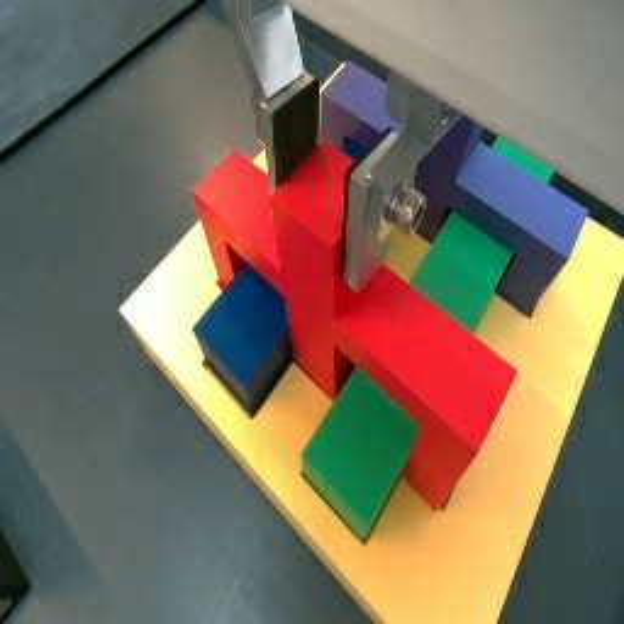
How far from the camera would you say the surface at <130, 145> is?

Approx. 35.7cm.

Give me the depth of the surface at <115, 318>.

Approx. 28.8cm.

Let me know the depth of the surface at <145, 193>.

Approx. 33.4cm.

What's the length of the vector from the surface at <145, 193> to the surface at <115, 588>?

Approx. 23.2cm.

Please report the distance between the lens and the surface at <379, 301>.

Approx. 15.4cm.

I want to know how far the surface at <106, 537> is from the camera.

Approx. 23.1cm.

